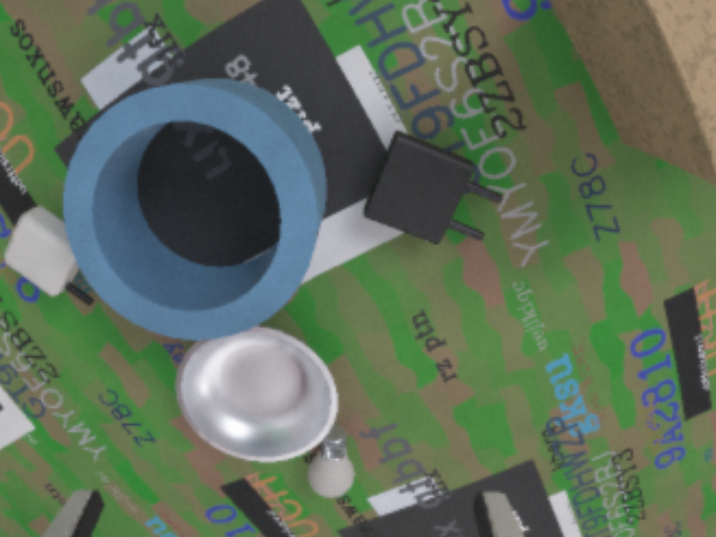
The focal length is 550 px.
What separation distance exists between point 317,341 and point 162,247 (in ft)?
0.294

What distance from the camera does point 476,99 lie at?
22.8cm

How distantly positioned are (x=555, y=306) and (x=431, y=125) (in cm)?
10.9

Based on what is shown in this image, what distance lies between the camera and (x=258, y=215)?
250 mm

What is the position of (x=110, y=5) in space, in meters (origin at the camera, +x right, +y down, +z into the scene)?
(-0.108, -0.122, 0.212)

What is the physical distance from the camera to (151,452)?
30.4cm

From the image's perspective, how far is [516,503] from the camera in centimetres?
31.5

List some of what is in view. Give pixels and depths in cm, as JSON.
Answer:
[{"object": "bowl", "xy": [256, 394], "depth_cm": 28.1}, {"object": "charger", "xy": [44, 254], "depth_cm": 23.5}, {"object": "bulb", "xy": [332, 466], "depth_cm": 27.8}, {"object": "plug", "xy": [422, 188], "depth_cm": 22.9}]

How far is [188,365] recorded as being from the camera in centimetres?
25.9

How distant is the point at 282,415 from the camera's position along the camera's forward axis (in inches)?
11.23

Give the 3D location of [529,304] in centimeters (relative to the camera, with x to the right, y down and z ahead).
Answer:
(8.5, 1.6, 26.4)

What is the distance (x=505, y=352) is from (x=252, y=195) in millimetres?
148

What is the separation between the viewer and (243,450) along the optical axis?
0.278 m

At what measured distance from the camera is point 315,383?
274 mm
